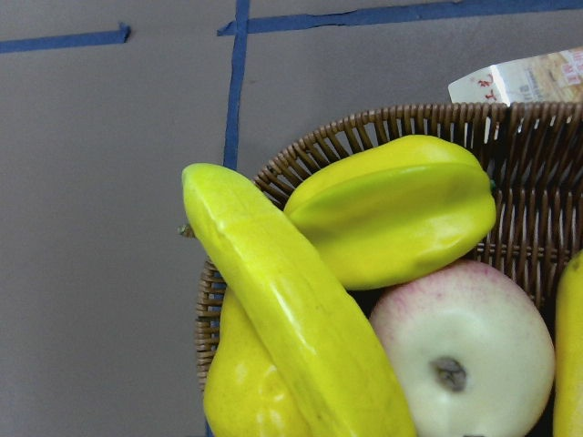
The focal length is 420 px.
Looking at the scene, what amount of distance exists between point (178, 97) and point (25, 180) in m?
0.144

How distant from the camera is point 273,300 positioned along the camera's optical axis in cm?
16.1

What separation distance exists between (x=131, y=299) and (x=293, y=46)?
0.203 metres

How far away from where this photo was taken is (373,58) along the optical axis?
25.4 centimetres

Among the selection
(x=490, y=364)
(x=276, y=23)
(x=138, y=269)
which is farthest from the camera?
(x=138, y=269)

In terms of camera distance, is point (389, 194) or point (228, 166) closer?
point (389, 194)

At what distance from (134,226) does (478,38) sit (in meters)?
0.248

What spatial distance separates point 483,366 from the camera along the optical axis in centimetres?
15.9

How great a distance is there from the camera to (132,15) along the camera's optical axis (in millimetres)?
305

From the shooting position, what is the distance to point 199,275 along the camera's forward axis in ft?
0.919

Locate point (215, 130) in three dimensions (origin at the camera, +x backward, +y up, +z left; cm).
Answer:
(-28.1, 5.8, 5.2)

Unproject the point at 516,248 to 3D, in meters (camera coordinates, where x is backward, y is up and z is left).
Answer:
(-0.220, -0.016, -0.117)

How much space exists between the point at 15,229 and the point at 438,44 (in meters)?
0.329

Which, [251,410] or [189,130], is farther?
[189,130]

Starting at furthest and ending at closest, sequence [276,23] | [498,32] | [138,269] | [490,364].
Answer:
[138,269] > [276,23] > [498,32] > [490,364]

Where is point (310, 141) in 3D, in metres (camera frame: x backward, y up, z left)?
(-0.217, 0.039, -0.009)

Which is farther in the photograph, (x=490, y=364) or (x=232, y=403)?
(x=232, y=403)

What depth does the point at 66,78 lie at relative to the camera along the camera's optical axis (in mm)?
319

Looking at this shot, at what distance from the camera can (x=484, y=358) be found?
159mm

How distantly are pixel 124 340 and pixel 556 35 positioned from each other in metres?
0.326

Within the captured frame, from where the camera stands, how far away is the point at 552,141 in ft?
0.640

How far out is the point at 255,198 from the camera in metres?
0.192

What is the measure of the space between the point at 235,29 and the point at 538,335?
0.811 feet
